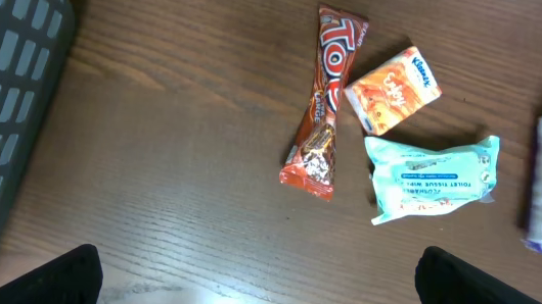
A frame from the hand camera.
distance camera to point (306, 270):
13.0 inches
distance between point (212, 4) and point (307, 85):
4.7 inches
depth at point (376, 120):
11.9 inches
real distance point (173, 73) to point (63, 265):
10.1 inches
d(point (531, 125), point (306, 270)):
10.7 inches
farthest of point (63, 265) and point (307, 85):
point (307, 85)
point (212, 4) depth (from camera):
12.4 inches
